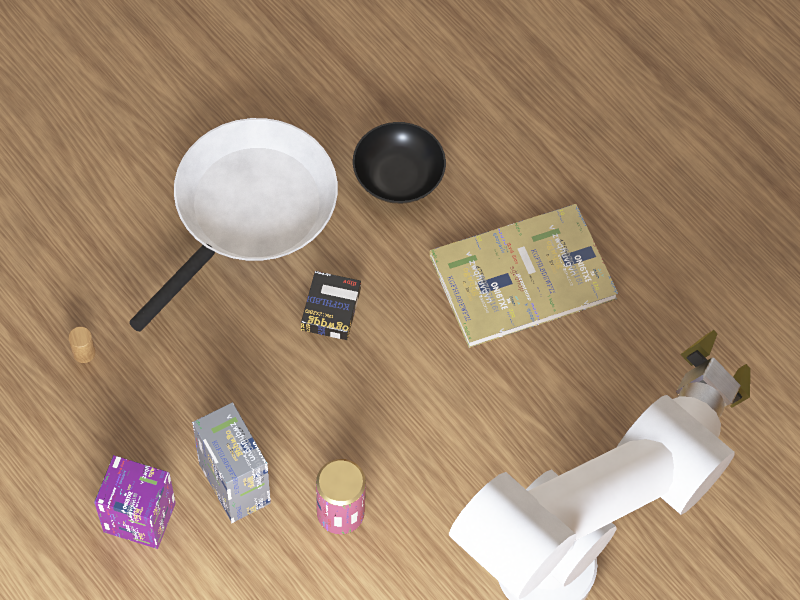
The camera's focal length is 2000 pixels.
The camera depth at the book seen at (523, 275) is 2.90m.
The estimated depth of the pan seen at (248, 197) from the camera is 2.96m.
From where the picture was taken, the box seen at (135, 501) is about 2.63m away.
From the box seen at (135, 501) to the spot at (433, 351) it is 0.50m.
The straight-line distance between the spot at (269, 175) and the book seen at (523, 275) is 0.41m.
The estimated depth of the spot at (463, 252) from the camera is 2.92m.
In camera coordinates, the spot at (226, 138) has a depth of 2.98m.
